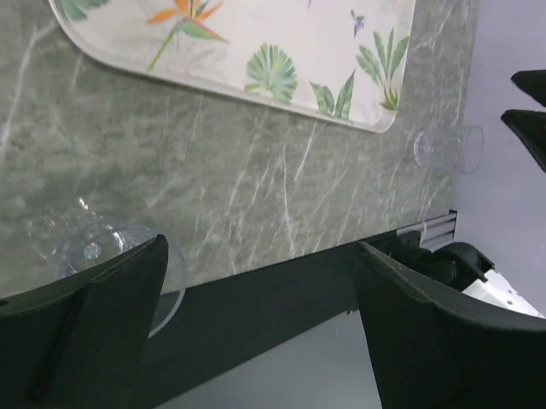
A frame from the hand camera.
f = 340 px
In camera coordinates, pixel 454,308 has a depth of 7 cm.
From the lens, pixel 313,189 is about 44 cm away.
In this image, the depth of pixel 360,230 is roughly 53 cm.
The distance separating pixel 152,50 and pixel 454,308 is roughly 29 cm.
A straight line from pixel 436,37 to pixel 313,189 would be 38 cm long.
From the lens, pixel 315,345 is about 51 cm away.
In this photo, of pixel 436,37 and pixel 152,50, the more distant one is pixel 436,37.
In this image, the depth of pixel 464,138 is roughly 56 cm.
